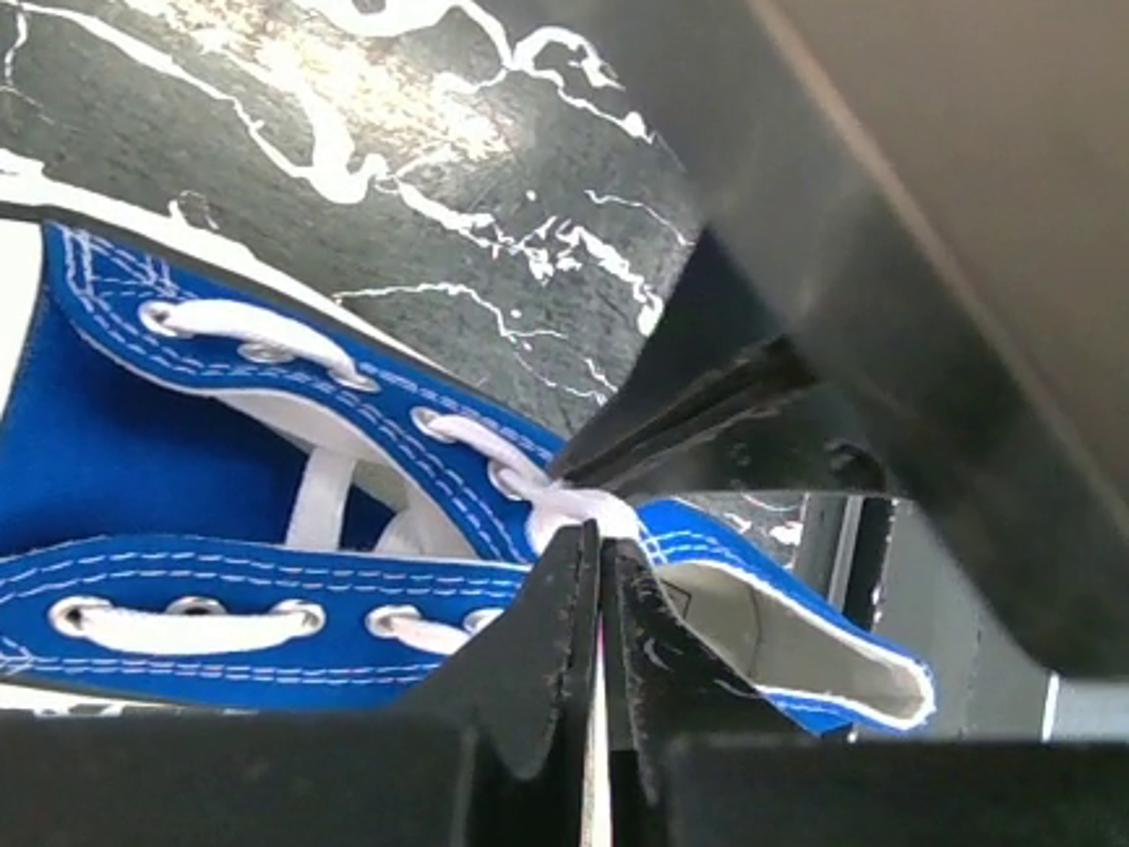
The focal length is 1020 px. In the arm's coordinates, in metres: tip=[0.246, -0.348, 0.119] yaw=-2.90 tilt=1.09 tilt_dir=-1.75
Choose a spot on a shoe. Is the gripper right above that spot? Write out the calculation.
Shoe: at (102, 467)
Spot straight below the gripper: (479, 549)
Offset right in the image ≈ -0.056 m
Offset up in the image ≈ 0.013 m
Image right, in the arm's axes = (cos(yaw), sin(yaw)) = (cos(-2.90), sin(-2.90)) = (-0.971, -0.239)
Image up, in the arm's axes = (-sin(yaw), cos(yaw)) = (0.239, -0.971)
Move = offset right × image right + offset up × image up = -0.056 × (-0.971, -0.239) + 0.013 × (0.239, -0.971) = (0.057, 0.001) m
Goal = tip + move = (0.246, -0.348) + (0.057, 0.001) = (0.303, -0.347) m
Length of the move = √(0.057² + 0.001²) = 0.057 m
Lined up (within 0.02 m)? 0.057 ≥ 0.02, so no
